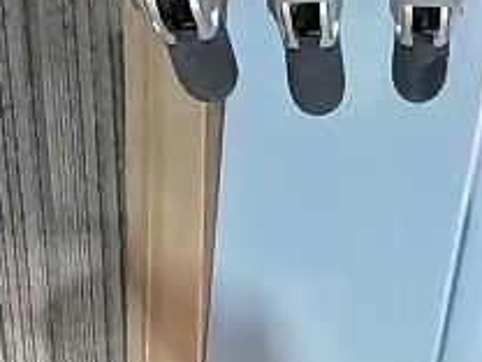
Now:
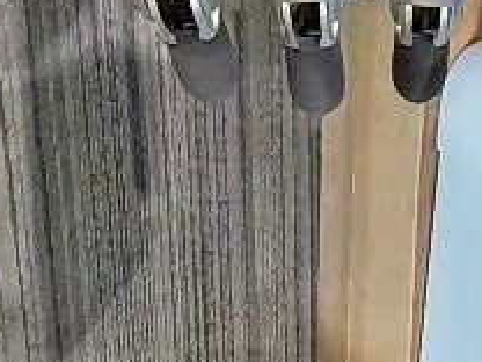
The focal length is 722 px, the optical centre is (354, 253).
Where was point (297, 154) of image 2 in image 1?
[96, 58]
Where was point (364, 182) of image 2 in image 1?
[160, 89]
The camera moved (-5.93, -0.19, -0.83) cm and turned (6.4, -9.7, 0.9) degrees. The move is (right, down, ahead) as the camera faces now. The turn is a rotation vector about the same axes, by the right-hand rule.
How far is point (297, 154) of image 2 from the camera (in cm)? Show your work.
In image 1: (96, 58)
Lens distortion: small
Without the rotation = (96, 58) rotated by (-6.4, 9.7, -0.9) degrees = (229, 152)
Parallax in x = 229 - 297 = -68 px
Pixels from centre = 229 - 354 = -125 px
Depth = (focal length * move right - pixels from centre * move ahead) / parallax = (722 * (-5.93) - (-125) * (-0.83)) / (-68) = (-4281.46 - 103.75) / (-68) = -4385.21 / (-68) = 64.5 cm
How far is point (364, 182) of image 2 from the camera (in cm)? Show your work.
In image 1: (160, 89)
Lens distortion: small
Without the rotation = (160, 89) rotated by (-6.4, 9.7, -0.9) degrees = (287, 178)
Parallax in x = 287 - 364 = -77 px
Pixels from centre = 287 - 354 = -67 px
Depth = (focal length * move right - pixels from centre * move ahead) / parallax = (722 * (-5.93) - (-67) * (-0.83)) / (-77) = (-4281.46 - 55.61) / (-77) = -4337.07 / (-77) = 56.3 cm
